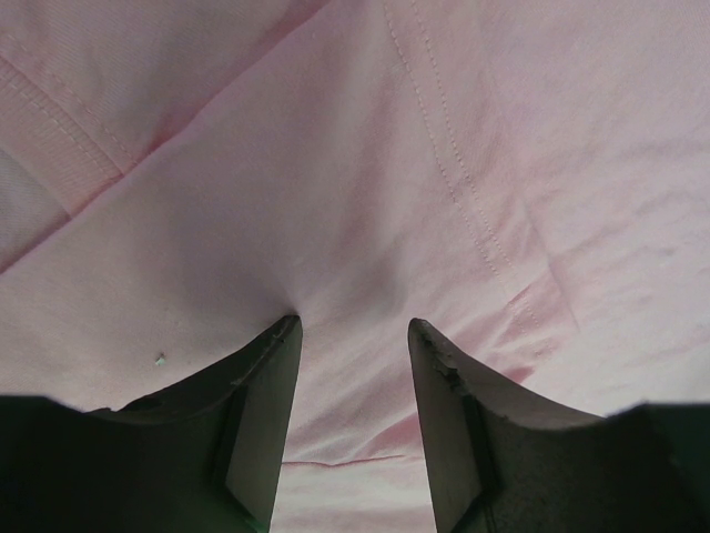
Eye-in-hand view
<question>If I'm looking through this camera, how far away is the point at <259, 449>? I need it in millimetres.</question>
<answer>I'd estimate 98 mm.</answer>
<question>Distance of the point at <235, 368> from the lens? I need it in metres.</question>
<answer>The depth is 0.09 m.</answer>
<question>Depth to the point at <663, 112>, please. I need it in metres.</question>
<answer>Somewhere near 0.16 m.</answer>
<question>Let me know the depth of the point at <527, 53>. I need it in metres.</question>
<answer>About 0.13 m from the camera.</answer>
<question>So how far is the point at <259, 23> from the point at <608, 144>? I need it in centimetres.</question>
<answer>Just about 13 cm.</answer>
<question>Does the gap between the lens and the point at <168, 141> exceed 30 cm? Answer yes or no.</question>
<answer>no</answer>
